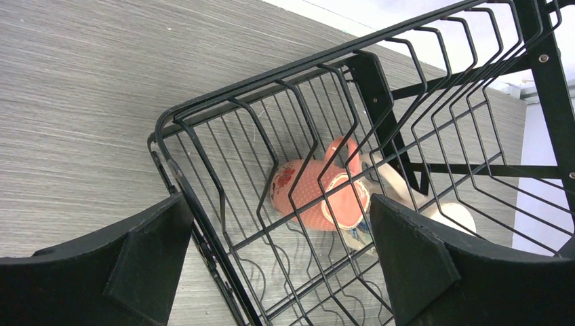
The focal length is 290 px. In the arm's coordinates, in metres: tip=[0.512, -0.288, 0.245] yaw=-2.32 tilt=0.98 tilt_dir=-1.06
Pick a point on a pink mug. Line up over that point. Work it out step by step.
Pink mug: at (348, 210)
Spot straight below the gripper: (206, 186)
Gap right in the image ~ 0.119 m
Gap up in the image ~ -0.022 m
Image right, in the arm's axes = (cos(yaw), sin(yaw)) = (cos(-2.32), sin(-2.32)) = (-0.681, -0.732)
Image up, in the arm's axes = (-sin(yaw), cos(yaw)) = (0.732, -0.681)
Move = gap right * image right + gap up * image up = 0.119 * (-0.681, -0.732) + (-0.022) * (0.732, -0.681) = (-0.097, -0.072) m
Goal = tip + move = (0.512, -0.288) + (-0.097, -0.072) = (0.415, -0.360) m
Length of the move = sqrt((-0.097)**2 + (-0.072)**2) = 0.121 m
Lined up before moving (within 0.02 m)? 0.121 >= 0.02, so no
